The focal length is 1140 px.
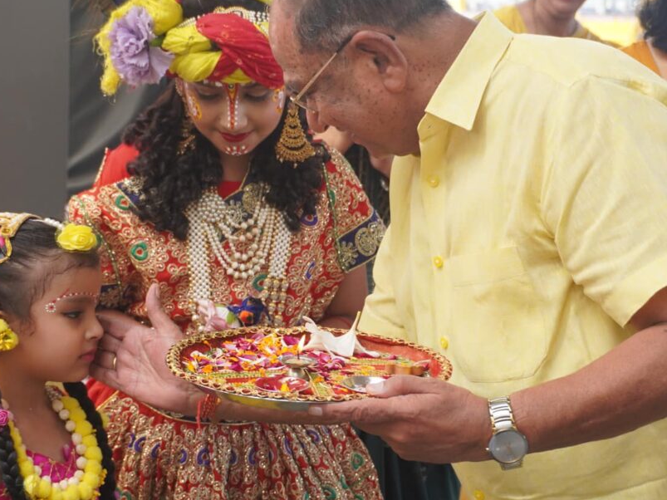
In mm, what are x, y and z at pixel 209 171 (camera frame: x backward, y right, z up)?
(-2735, -297, 188)

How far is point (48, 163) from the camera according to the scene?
13.6 feet

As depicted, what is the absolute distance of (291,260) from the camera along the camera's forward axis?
107 inches

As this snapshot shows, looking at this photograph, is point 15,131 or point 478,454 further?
point 15,131

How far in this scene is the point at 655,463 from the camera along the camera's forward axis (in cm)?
187

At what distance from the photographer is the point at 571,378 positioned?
5.72 feet

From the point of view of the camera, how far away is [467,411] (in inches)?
68.6

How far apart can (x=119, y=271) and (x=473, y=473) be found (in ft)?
3.34

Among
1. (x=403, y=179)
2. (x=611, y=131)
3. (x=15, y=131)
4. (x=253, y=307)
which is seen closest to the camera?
(x=611, y=131)

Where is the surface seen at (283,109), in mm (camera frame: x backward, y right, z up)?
(-2808, -122, 346)

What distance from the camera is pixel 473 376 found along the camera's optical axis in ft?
6.40

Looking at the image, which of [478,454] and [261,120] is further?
[261,120]

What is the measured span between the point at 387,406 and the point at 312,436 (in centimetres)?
98

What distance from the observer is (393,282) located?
233 cm

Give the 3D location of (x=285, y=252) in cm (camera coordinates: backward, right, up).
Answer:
(-272, -11, 0)

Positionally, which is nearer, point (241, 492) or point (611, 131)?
point (611, 131)

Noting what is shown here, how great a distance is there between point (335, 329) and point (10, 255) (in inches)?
26.7

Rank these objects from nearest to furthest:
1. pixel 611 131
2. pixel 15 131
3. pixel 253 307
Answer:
1. pixel 611 131
2. pixel 253 307
3. pixel 15 131

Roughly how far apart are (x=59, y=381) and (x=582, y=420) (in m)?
1.18

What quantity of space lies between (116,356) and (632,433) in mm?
1127

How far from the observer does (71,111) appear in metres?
5.15

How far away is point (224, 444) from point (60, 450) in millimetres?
400

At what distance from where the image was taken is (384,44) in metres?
1.95
